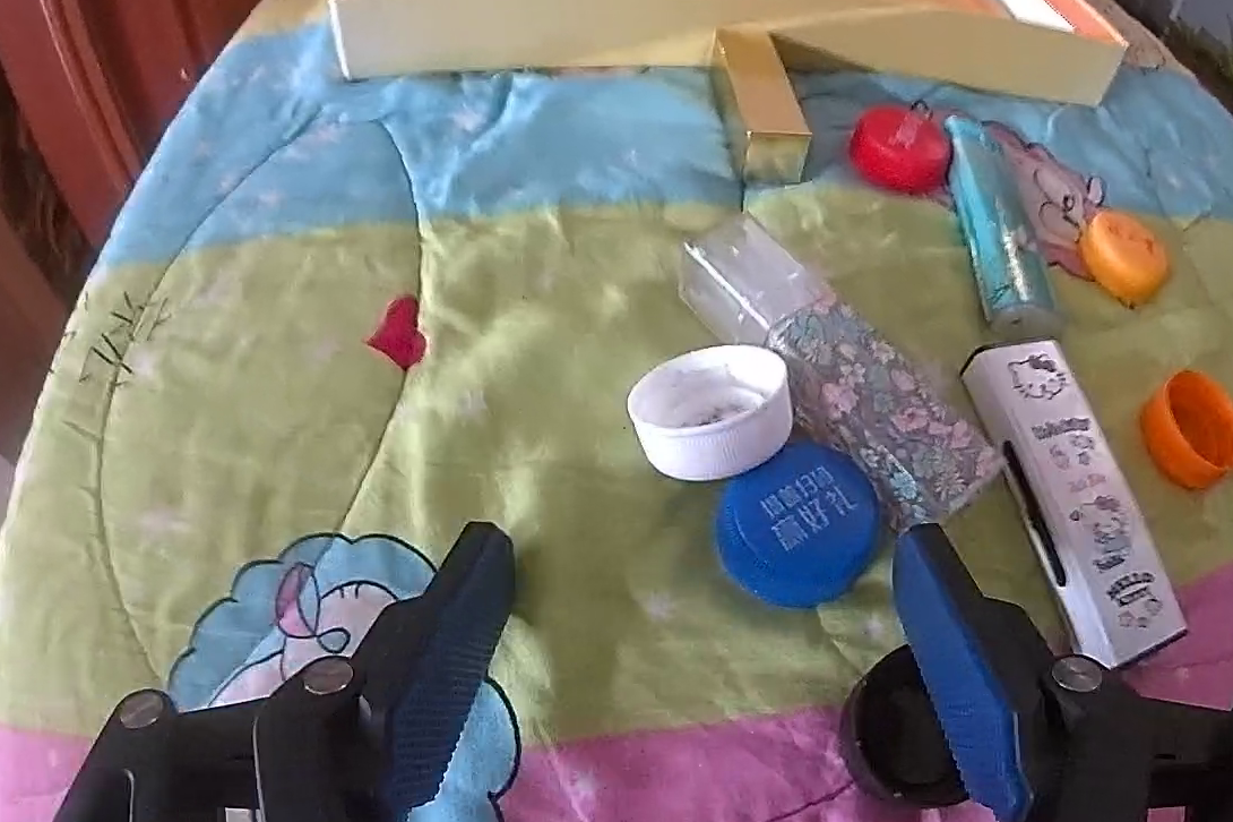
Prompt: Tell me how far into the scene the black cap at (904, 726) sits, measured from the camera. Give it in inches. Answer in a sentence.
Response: Its depth is about 4.0 in.

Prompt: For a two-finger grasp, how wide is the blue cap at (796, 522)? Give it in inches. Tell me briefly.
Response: Roughly 1.3 in.

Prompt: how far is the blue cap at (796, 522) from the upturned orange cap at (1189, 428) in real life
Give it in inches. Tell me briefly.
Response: Looks like 4.7 in.

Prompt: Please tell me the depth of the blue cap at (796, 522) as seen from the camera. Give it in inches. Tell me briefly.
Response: 4.7 in.

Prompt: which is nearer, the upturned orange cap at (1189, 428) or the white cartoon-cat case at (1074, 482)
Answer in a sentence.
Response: The white cartoon-cat case is closer.

